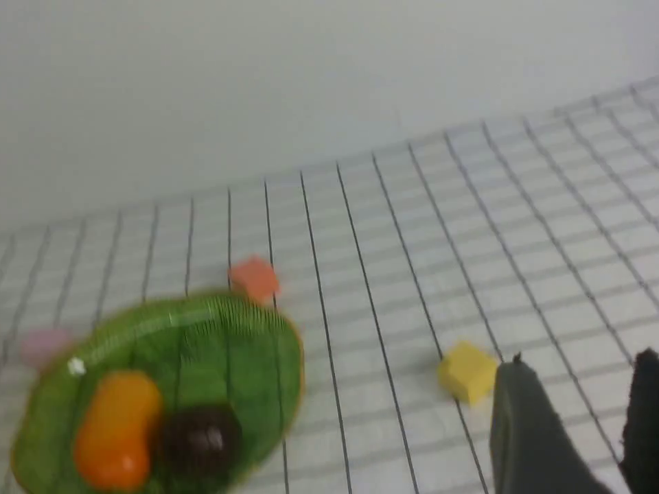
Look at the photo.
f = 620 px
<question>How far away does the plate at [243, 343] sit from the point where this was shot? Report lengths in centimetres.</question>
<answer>48.7 centimetres</answer>
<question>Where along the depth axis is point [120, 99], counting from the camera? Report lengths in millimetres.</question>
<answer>585 millimetres</answer>
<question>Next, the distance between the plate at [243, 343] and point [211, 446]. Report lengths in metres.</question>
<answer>0.101 metres</answer>
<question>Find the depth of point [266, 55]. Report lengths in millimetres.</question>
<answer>569 millimetres</answer>
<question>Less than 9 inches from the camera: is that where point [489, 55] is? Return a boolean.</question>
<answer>false</answer>
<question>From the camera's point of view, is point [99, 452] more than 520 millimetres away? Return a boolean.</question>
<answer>false</answer>
